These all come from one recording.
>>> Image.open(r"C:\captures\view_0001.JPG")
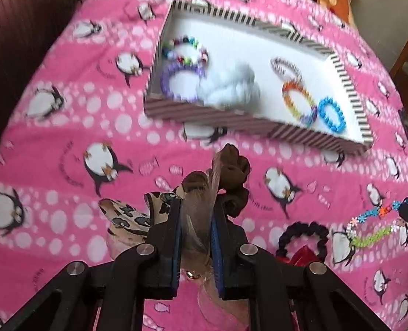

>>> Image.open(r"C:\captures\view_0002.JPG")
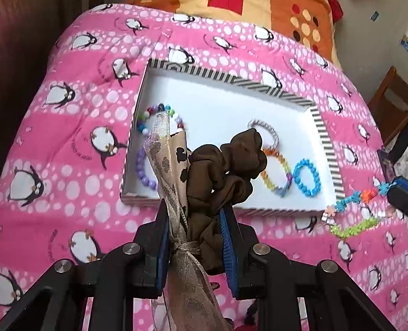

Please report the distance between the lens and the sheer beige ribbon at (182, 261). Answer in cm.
~9.8 centimetres

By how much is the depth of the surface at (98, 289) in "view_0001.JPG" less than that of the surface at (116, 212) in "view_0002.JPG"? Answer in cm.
17.7 centimetres

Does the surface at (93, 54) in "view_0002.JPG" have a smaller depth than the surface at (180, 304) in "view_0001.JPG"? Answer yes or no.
no

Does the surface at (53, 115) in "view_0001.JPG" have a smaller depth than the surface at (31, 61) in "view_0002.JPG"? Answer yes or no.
yes

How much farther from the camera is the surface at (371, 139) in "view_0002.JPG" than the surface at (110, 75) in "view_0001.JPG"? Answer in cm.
23.8 centimetres

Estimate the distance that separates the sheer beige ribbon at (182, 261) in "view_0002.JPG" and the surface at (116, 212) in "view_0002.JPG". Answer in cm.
~16.7 centimetres

